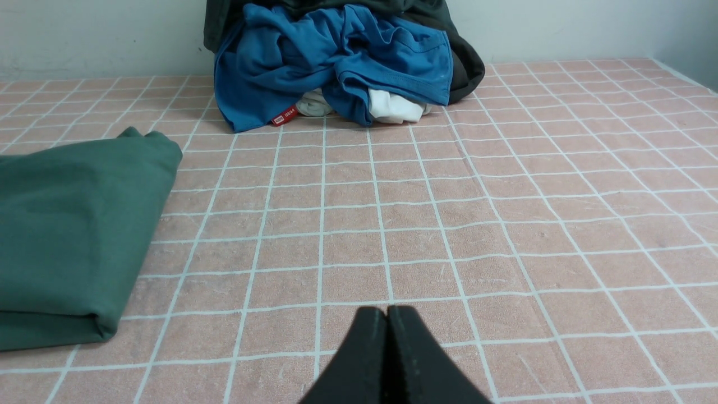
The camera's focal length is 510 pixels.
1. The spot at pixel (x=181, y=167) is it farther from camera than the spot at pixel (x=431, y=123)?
no
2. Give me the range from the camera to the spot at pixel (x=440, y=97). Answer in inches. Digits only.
23
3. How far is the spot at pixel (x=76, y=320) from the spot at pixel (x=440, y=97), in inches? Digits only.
16
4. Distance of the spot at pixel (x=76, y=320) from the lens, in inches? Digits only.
12
